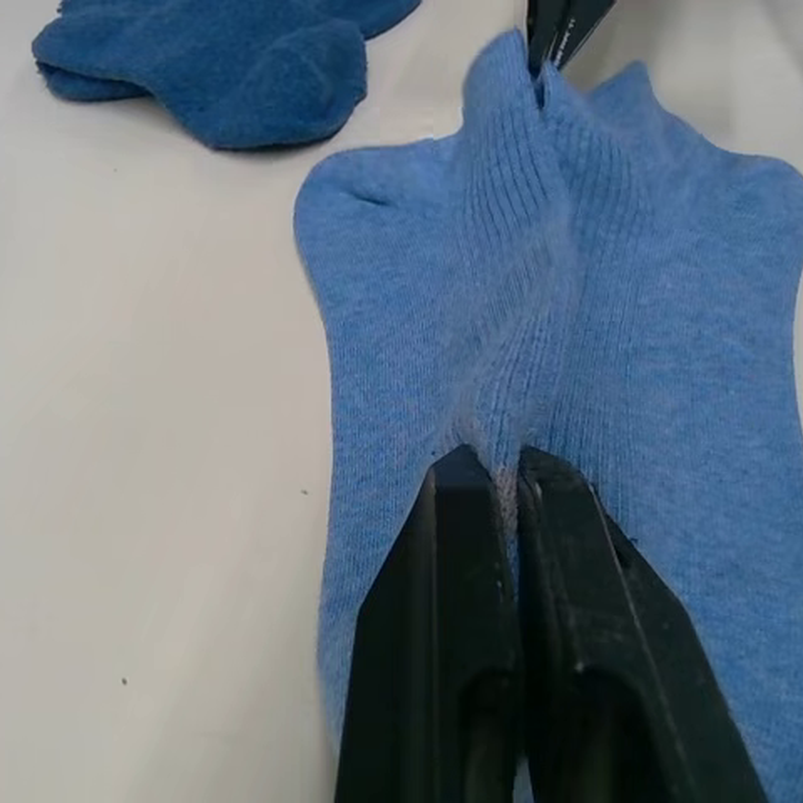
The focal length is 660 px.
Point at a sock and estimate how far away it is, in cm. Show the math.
Location: (621, 343)
Endpoints: (335, 437), (794, 411)
Size in the image = √((794 − 335)² + (437 − 411)²) = 460 px
Actual size ≈ 9.3 cm
Distance = focal length × actual size / size in the image = 660 × 9.3 / 460 = 13.3 cm
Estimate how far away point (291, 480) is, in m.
0.16
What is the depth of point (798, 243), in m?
0.16
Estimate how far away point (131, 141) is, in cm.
26.3
